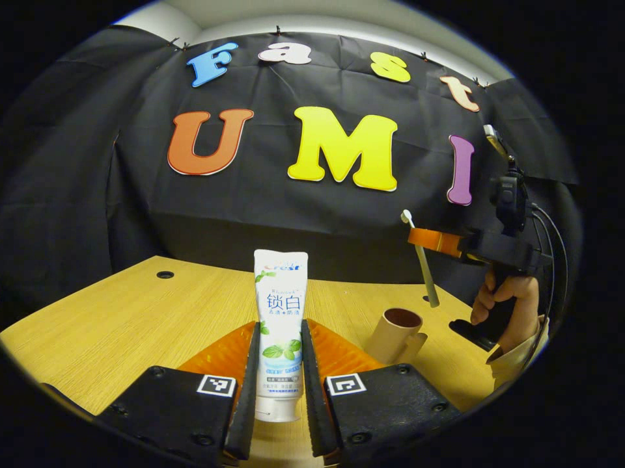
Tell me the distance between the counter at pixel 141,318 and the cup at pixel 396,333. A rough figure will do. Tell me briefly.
Around 442 millimetres.
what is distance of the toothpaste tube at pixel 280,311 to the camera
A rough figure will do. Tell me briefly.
Somewhere near 126 millimetres.
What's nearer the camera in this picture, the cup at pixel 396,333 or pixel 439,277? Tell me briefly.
Closer: the cup at pixel 396,333
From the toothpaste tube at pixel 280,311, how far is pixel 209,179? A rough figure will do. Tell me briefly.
They're about 601 millimetres apart.
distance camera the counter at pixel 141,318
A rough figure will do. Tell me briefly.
257 millimetres or so.
